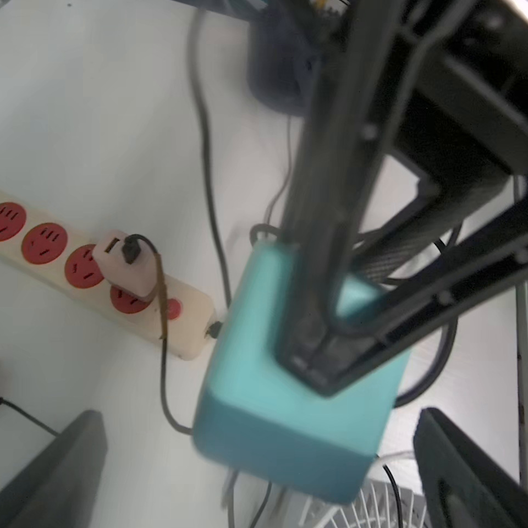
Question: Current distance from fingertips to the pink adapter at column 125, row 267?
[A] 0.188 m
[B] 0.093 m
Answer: A

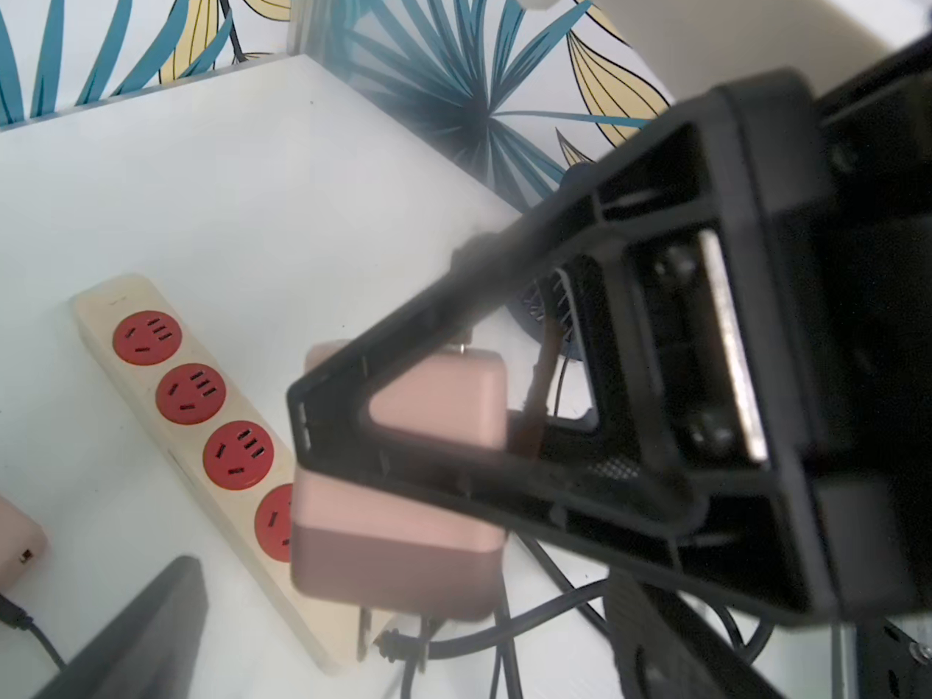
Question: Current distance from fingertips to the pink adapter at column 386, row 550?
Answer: 0.008 m

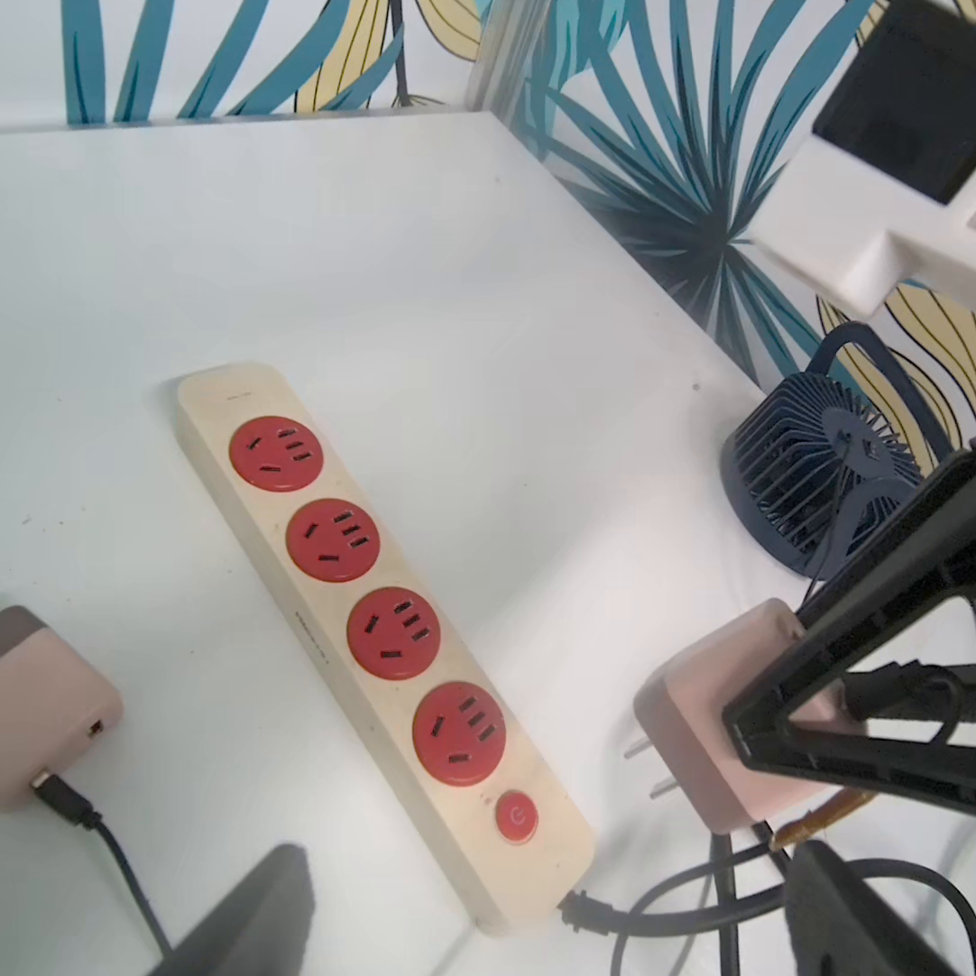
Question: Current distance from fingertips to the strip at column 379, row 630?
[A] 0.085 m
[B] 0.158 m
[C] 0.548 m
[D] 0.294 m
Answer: B

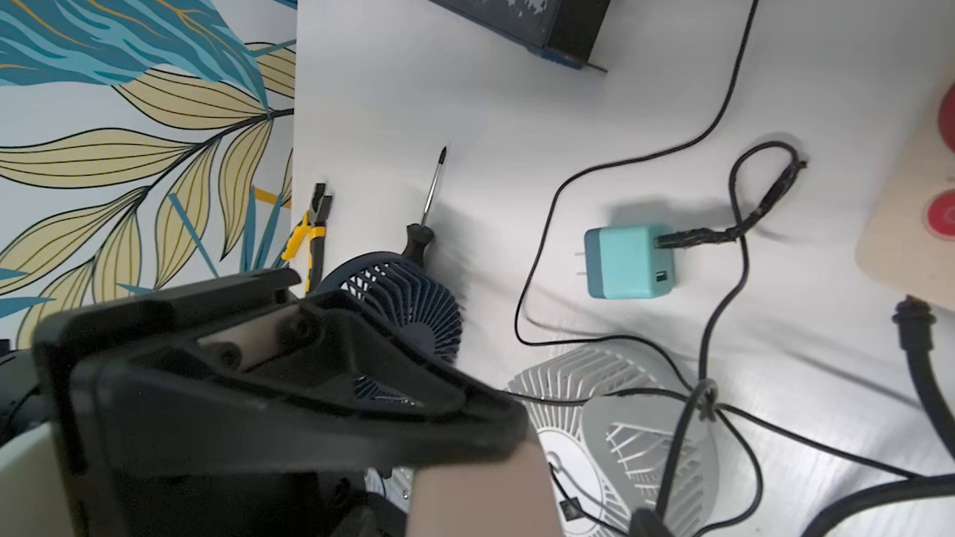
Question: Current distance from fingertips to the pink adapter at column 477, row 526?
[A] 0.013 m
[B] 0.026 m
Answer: B

